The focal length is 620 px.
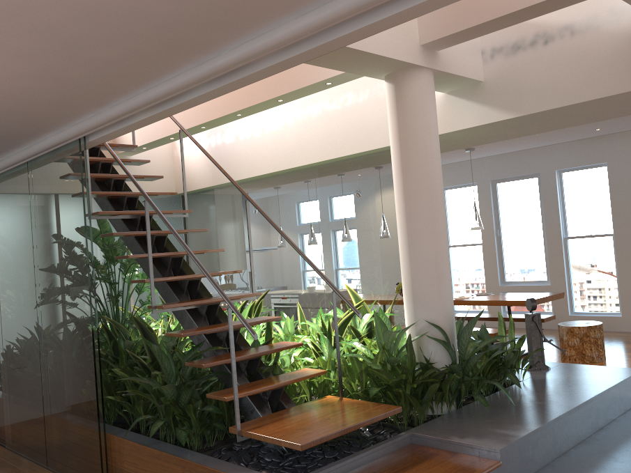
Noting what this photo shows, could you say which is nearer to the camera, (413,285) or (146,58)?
(146,58)

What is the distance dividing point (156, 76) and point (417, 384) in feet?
7.58

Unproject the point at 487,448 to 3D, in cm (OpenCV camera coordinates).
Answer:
(88, 109, 316)

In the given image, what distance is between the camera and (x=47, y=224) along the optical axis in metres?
4.44

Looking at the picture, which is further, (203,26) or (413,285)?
(413,285)

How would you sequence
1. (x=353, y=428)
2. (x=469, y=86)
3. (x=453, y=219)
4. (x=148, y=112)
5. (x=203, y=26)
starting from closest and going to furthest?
(x=203, y=26), (x=353, y=428), (x=148, y=112), (x=469, y=86), (x=453, y=219)

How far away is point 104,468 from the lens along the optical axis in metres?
4.00

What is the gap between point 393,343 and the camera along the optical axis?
13.1ft

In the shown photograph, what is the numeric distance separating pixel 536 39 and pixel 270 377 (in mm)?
2862

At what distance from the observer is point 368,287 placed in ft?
18.3

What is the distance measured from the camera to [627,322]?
328 inches

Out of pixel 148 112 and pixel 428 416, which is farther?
pixel 428 416

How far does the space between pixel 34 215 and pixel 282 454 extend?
8.59ft

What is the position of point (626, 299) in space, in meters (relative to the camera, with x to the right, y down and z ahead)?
(4.23, 0.85, 8.32)

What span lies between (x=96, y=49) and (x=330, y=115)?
3.24 m

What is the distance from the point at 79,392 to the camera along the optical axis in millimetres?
4148

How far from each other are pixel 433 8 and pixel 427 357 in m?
2.40

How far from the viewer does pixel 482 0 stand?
361 centimetres

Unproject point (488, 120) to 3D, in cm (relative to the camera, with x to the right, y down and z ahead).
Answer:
(126, -85, 446)

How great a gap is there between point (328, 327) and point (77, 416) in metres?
1.80

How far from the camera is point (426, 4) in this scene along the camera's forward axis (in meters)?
2.14

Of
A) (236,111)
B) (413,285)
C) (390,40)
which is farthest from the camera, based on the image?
(236,111)

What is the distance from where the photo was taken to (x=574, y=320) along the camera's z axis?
885 cm
